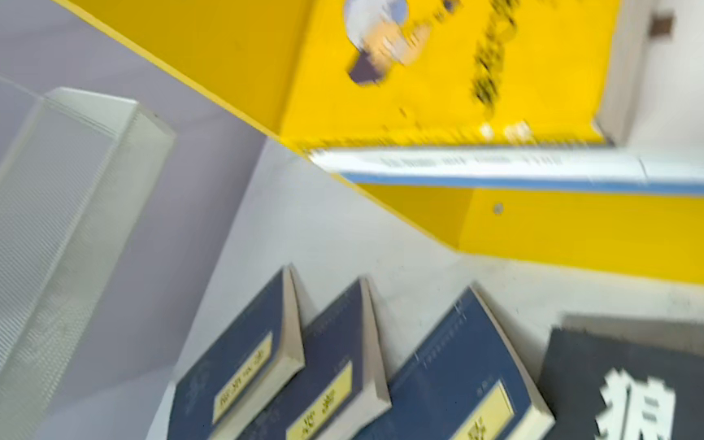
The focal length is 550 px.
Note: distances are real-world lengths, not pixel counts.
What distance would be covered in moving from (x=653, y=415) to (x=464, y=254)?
0.207 metres

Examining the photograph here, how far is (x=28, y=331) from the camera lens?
55.3 cm

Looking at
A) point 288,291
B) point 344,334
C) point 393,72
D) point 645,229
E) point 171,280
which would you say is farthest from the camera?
point 171,280

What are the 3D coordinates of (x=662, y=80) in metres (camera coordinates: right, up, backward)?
(0.121, 0.051, -0.190)

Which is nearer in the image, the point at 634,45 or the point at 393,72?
the point at 634,45

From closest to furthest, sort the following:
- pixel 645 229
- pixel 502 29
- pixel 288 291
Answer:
pixel 502 29 → pixel 645 229 → pixel 288 291

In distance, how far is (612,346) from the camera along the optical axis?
1.022 ft

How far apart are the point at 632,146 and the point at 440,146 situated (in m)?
0.095

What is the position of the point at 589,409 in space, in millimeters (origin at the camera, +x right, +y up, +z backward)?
(144, -109, -312)

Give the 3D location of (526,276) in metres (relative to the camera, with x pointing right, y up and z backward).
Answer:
(0.134, -0.041, -0.403)

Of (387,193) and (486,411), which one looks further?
(387,193)

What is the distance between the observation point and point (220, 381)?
61.6 cm

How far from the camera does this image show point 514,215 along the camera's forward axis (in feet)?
1.373

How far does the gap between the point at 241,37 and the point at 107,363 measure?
53.2 centimetres

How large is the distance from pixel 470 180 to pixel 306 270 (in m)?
0.351

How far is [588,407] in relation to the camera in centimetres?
31.3

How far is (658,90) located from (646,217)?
0.171m

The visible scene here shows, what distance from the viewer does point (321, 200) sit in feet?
2.142

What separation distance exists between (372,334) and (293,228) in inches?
8.54

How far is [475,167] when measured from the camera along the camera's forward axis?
275mm

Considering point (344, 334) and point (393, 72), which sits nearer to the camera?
point (393, 72)

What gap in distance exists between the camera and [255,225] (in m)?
0.738

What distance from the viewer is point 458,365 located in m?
0.401
